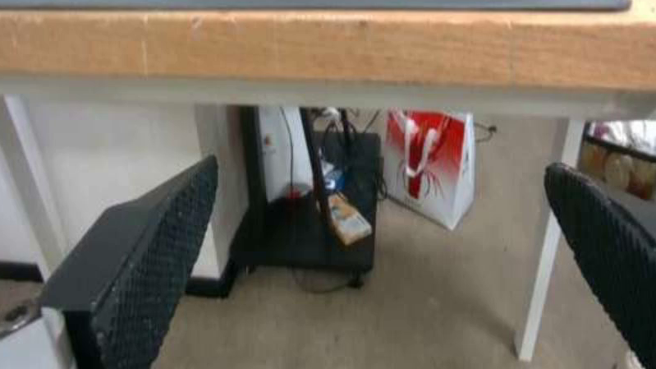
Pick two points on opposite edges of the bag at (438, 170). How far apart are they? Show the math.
Real span ≈ 33.3 cm
Opposite edges: (383, 167), (474, 172)
Span in the image = √((474 − 383)² + (172 − 167)²) = 91 px
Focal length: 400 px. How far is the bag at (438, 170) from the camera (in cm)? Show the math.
Distance from the camera = focal length × real span / span in the image = 400 × 33.3 / 91 = 146.4 cm
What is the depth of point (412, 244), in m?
1.344
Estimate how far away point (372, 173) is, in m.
1.517
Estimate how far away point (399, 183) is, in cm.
151.1
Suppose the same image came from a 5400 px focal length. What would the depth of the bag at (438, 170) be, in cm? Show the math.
Distance from the camera = focal length × real span / span in the image = 5400 × 33.3 / 91 = 1976.0 cm
